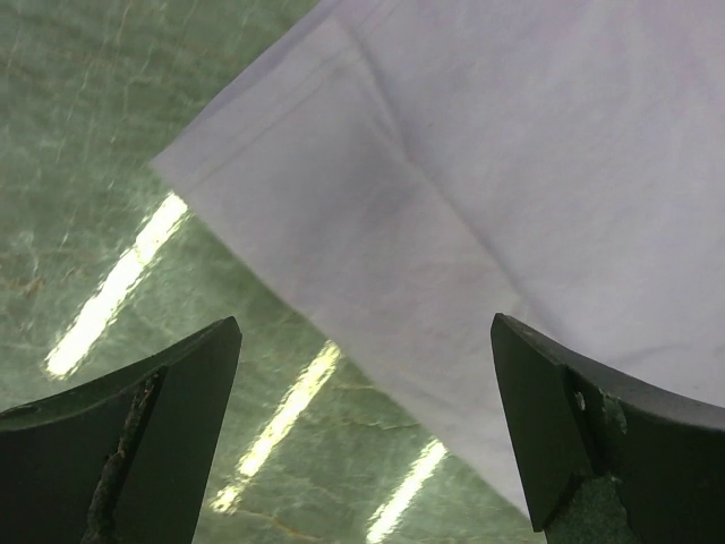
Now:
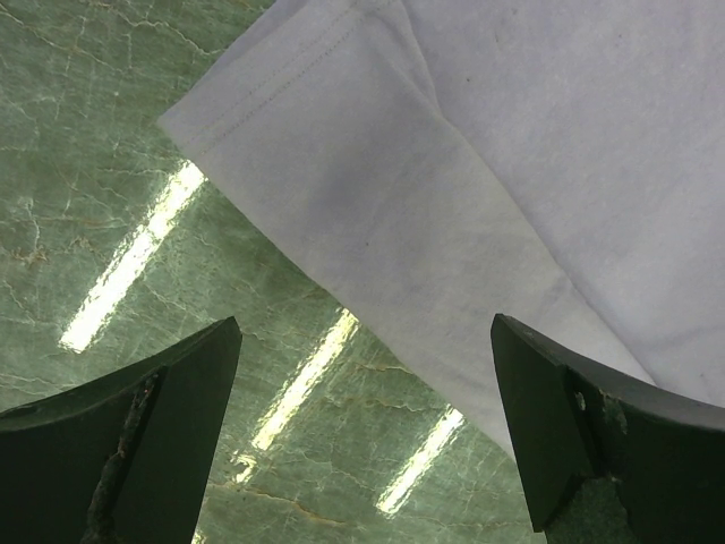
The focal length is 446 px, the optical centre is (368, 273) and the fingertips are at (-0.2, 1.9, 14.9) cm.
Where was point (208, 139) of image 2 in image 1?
[195, 178]
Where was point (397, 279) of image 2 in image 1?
[366, 304]
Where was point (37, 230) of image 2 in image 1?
[36, 262]
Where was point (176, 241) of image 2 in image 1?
[164, 271]
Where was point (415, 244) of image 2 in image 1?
[382, 272]
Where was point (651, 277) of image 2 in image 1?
[604, 300]
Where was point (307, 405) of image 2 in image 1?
[285, 423]
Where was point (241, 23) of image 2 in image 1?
[226, 77]
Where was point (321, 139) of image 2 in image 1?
[296, 178]
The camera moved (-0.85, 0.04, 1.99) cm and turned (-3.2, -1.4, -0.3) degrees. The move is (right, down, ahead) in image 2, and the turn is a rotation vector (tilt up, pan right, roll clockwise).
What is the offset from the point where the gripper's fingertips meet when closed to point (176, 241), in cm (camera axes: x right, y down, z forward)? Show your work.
Match in image 1: (164, 271)
Lens distortion: small
Corrected for the turn = (164, 271) rotated by (3.2, 1.4, 0.3) degrees = (177, 245)
Shift in y = 245 - 241 = 4 px, too small to triangulate
Depth by eye: about 19.3 cm
Right of the camera = (x - centre x) * depth / focal length = (176 - 368) * 19.3 / 446 = -8.3 cm
Down from the camera = (y - centre y) * depth / focal length = (241 - 273) * 19.3 / 446 = -1.4 cm
Offset = (right, down, depth) - fingertips = (-8.3, -1.4, 19.3) - (-0.2, 1.9, 14.9) = (-8.1, -3.3, 4.4) cm
Between the fingers? no
